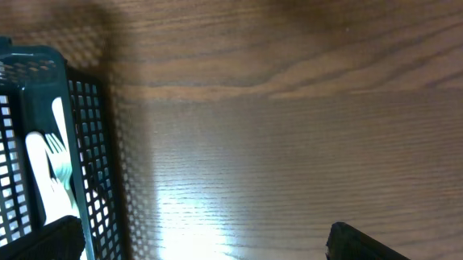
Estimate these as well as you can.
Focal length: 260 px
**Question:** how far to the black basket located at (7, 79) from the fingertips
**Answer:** Something like 27.4cm.

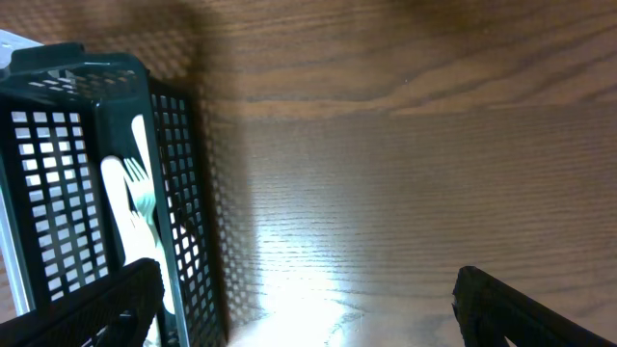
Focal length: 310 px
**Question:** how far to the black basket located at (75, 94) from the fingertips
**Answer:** Something like 27.6cm.

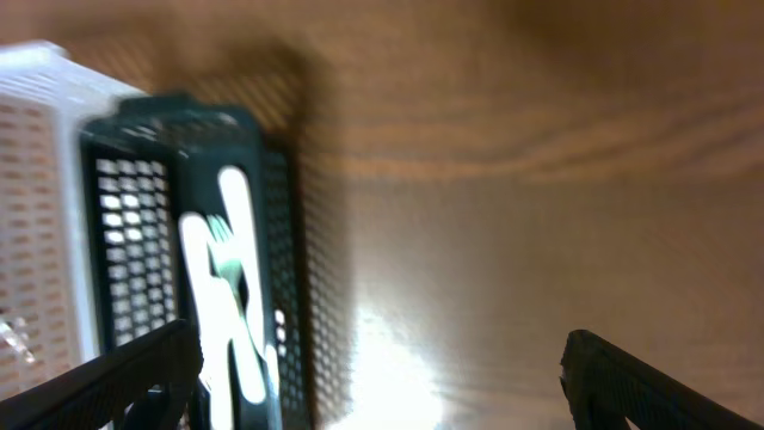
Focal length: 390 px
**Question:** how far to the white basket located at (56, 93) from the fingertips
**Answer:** Something like 40.6cm.

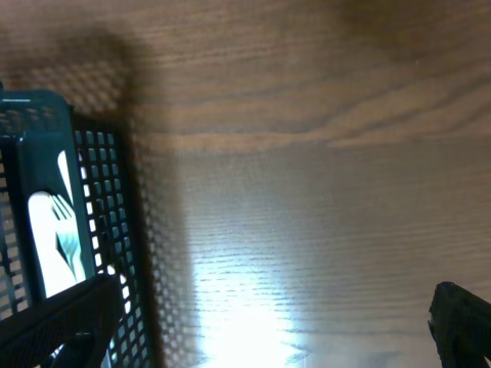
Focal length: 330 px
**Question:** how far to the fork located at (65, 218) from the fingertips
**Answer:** Something like 26.8cm.

